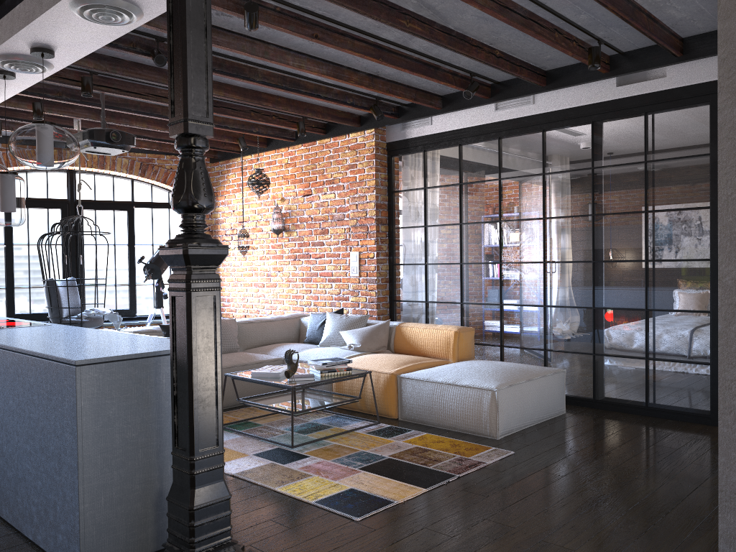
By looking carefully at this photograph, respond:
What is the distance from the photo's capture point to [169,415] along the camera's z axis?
8.77 feet

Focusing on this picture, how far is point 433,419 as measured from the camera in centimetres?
463

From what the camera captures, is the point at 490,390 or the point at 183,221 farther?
the point at 490,390

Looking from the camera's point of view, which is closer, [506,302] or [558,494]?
[558,494]

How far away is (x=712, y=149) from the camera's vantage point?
4.52 meters

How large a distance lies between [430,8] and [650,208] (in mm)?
2296

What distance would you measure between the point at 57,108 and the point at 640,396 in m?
5.60

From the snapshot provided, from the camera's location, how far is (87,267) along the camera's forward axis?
139 feet

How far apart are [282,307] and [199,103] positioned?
206 inches

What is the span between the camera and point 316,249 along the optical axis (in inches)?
280

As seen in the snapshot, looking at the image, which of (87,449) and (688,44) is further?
(688,44)

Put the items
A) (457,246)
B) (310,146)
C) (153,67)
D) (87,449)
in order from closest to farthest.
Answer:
(87,449) < (153,67) < (457,246) < (310,146)

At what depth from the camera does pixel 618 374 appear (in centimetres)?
503

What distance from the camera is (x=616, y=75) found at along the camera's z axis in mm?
4735

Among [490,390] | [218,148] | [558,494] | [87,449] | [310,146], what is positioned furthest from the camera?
[218,148]

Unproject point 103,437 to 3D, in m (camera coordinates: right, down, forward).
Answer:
(-1.02, 0.61, 2.47)

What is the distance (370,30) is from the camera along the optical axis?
4.19m

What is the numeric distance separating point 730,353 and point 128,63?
4679mm

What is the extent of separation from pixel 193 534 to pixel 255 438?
1966 millimetres

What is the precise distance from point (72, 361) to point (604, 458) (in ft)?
9.87

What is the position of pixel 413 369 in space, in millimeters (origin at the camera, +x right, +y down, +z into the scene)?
(362, 712, 5062)

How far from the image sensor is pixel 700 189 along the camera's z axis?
4.59 m

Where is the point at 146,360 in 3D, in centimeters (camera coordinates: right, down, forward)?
(-90, 33, 260)
